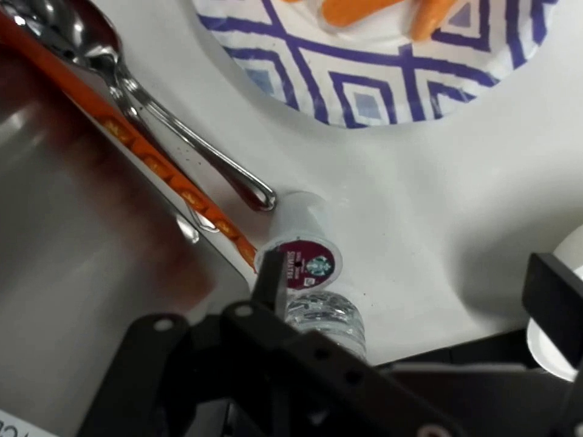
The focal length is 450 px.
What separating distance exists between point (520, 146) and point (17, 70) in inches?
10.39

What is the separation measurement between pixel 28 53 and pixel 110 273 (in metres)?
0.114

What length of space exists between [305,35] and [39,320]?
0.169 m

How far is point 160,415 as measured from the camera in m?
0.083

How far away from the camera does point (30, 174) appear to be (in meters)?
0.224

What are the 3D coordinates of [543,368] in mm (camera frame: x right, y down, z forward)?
(181, 108, 309)

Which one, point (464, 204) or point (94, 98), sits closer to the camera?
point (94, 98)

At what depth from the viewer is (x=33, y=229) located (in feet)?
0.694

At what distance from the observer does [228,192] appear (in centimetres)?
28.1

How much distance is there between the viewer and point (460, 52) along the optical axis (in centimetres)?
19.0

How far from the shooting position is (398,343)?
36.8 centimetres

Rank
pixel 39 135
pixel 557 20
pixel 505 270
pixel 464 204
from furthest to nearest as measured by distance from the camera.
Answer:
pixel 505 270 → pixel 464 204 → pixel 39 135 → pixel 557 20

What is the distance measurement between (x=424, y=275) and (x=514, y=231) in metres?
0.067

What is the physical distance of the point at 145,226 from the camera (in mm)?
265

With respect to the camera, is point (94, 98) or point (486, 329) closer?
point (94, 98)

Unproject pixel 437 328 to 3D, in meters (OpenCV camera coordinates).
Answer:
(0.117, 0.088, 0.350)

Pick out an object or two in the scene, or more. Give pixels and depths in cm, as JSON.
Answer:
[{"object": "pod lid", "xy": [311, 264], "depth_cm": 25.2}, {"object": "bin", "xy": [26, 243], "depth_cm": 20.5}, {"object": "dish", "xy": [347, 91], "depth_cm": 20.1}, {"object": "orange strip", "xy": [138, 147], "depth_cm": 24.6}, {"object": "silver spoon", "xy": [174, 120], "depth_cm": 25.1}]

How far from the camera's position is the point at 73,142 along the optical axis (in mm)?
246
